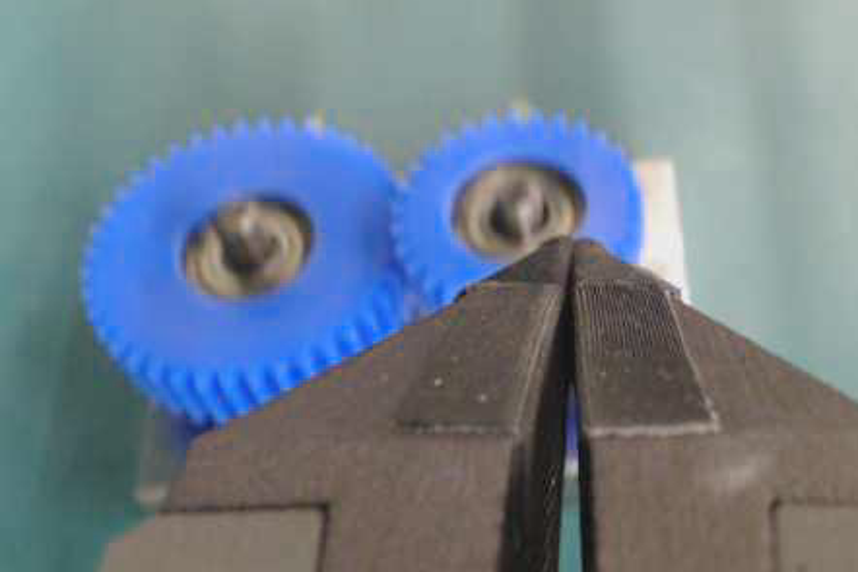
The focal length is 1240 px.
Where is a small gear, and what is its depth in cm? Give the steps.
Location: (519, 179)
Opposite edges: (393, 230), (633, 171)
Apparent span = √((633 - 393)² + (230 - 171)²) = 247 px
Physical span ≈ 5.8 cm
Distance = focal length × physical span / apparent span = 1240 × 5.8 / 247 = 29.1 cm
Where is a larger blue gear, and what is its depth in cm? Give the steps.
Location: (214, 357)
Opposite edges: (100, 339), (392, 182)
Apparent span = √((392 - 100)² + (339 - 182)²) = 332 px
Physical span ≈ 7.7 cm
Distance = focal length × physical span / apparent span = 1240 × 7.7 / 332 = 28.8 cm
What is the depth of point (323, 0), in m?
0.44
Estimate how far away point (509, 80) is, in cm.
41.7
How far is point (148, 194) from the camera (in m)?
0.31
